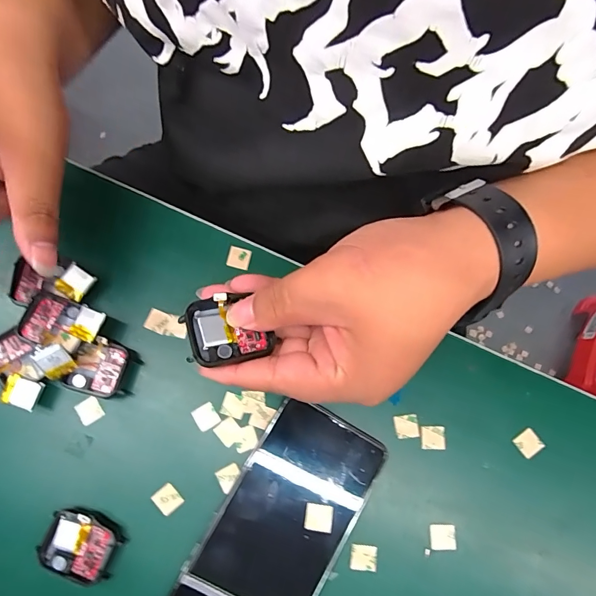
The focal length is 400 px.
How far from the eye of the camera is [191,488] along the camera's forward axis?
0.25 m

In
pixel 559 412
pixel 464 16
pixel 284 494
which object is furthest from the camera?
pixel 559 412

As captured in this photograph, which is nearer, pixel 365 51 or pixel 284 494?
pixel 365 51

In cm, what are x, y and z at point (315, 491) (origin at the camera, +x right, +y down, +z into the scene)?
(1.1, 12.5, 24.2)

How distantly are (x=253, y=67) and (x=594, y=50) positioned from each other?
0.16 m

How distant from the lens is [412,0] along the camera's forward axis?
16.8 cm

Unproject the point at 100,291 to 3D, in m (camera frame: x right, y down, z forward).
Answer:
(-0.144, -0.002, 0.289)

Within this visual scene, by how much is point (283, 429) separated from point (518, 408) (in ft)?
0.54

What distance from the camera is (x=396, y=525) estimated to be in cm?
24.9

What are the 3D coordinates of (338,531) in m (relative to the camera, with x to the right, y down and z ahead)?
(0.025, 0.148, 0.234)

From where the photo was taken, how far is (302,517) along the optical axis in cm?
23.7

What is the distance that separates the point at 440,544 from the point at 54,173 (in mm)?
328

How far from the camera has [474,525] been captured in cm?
25.2

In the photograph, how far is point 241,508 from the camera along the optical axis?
238 mm

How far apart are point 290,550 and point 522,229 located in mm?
220

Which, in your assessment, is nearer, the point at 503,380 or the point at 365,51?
the point at 365,51

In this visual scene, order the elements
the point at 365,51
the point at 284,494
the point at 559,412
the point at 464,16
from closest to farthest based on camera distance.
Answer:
the point at 464,16 < the point at 365,51 < the point at 284,494 < the point at 559,412

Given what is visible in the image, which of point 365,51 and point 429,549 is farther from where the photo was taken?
point 429,549

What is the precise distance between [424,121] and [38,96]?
0.679 feet

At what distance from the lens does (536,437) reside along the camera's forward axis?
10.54 inches

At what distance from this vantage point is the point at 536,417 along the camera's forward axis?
273mm

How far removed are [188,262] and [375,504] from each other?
0.718ft

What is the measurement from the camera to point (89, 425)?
0.26 meters
